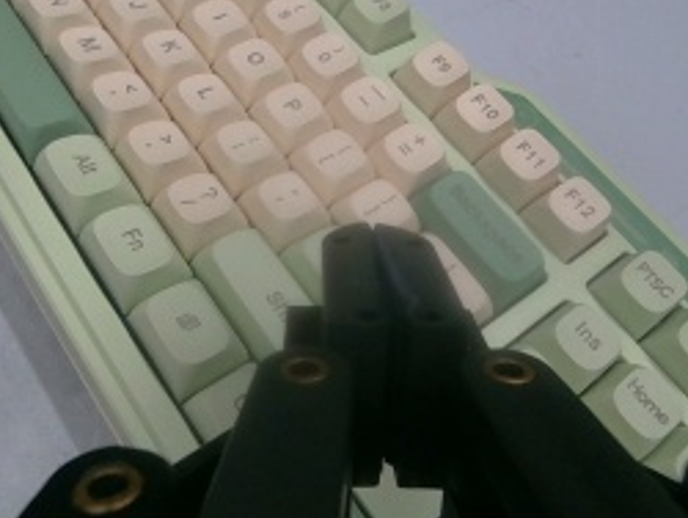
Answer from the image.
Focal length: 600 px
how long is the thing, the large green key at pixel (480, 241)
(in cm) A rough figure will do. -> 4
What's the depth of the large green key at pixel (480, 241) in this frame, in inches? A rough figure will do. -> 6
